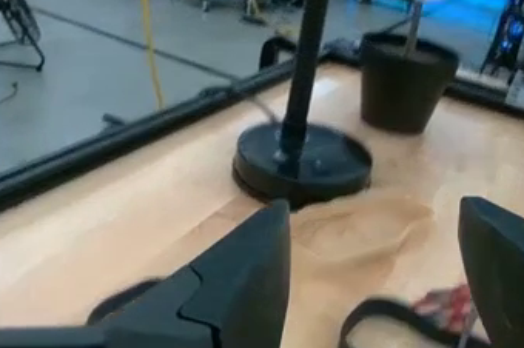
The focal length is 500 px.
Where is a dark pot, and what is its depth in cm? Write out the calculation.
Position in the image: (406, 82)
Endpoints: (363, 76), (441, 92)
Apparent span = sqrt((441 - 363)^2 + (92 - 76)^2) = 80 px
Actual span: about 9.1 cm
Depth = focal length * actual span / apparent span = 500 * 9.1 / 80 = 56.9 cm
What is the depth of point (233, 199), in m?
0.411
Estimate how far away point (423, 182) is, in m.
0.493
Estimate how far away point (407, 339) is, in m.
0.302
